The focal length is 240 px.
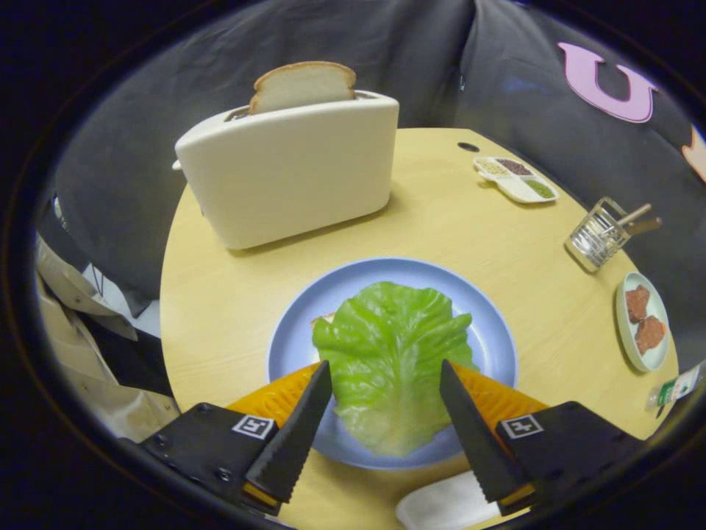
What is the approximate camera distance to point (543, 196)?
32.2cm

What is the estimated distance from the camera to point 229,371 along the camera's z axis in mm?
191

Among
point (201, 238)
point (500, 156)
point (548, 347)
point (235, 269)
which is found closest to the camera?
point (548, 347)

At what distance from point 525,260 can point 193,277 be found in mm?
427

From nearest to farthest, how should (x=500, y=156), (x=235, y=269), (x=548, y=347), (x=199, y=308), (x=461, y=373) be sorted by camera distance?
(x=461, y=373) < (x=548, y=347) < (x=199, y=308) < (x=235, y=269) < (x=500, y=156)

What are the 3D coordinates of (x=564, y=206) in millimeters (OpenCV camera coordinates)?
(414, -145, 333)

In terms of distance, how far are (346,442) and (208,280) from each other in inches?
9.64

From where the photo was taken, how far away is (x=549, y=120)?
0.343 m

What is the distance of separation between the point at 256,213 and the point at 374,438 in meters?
0.248

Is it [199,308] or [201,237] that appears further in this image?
[201,237]

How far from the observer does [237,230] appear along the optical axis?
0.241 meters

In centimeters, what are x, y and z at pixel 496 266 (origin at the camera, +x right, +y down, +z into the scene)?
(16.8, 0.1, 25.1)

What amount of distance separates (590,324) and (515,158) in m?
0.504

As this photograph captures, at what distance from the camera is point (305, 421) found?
0.088 meters

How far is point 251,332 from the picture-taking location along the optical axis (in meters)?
0.216

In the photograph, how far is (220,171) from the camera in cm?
17.5

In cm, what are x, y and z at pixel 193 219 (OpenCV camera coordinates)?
(-26.6, -8.6, 32.8)

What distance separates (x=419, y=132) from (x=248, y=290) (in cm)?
56.8

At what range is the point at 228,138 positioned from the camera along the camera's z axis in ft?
0.498

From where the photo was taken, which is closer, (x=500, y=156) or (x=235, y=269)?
(x=235, y=269)

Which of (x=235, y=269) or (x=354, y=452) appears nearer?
(x=354, y=452)

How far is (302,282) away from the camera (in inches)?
9.81

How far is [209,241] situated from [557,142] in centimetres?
77.8
